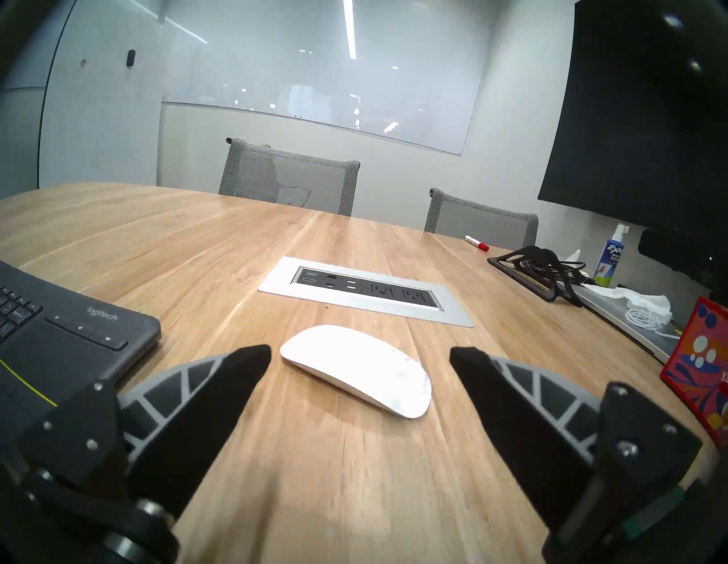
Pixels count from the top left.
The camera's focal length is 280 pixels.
Kindly provide the distance between the silver power outlet panel located at (365, 290) and pixel (416, 468). -> 0.226 metres
How far does the silver power outlet panel located at (365, 290) lie from the point of view of this shot? -> 0.346 metres
How far off is the white mouse located at (356, 371) from whoever took this picture? -> 0.180 metres
So how far is pixel (421, 339) from the white mouse located at (356, 371)? -> 0.107 metres
